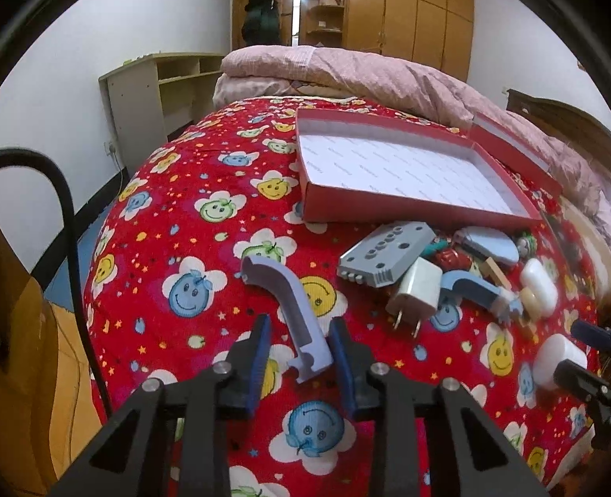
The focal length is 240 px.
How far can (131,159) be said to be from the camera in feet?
3.568

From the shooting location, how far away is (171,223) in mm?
161

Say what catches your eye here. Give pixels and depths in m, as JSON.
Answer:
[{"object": "grey power strip", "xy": [386, 252], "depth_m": 0.135}, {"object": "empty red box", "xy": [405, 174], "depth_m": 0.230}, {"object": "white charger", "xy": [417, 291], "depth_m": 0.115}]

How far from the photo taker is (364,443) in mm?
84

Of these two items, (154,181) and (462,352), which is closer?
(462,352)

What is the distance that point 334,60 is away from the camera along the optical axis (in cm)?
64.5

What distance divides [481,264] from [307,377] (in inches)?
6.38

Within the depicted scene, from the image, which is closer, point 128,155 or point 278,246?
point 278,246

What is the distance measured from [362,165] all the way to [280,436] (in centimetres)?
23.5

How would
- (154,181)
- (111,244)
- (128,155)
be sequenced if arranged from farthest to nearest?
(128,155), (154,181), (111,244)

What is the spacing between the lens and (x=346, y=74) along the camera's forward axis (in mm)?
630

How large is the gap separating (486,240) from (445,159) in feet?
0.545

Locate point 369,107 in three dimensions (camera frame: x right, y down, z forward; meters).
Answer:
(0.153, -0.337, 0.488)

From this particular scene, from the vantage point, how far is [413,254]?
0.128 meters

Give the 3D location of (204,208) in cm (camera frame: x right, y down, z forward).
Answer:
(-7.9, -3.2, 17.5)

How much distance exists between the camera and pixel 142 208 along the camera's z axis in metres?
0.170

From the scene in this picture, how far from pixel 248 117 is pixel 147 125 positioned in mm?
1076

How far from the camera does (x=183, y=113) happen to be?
5.313ft
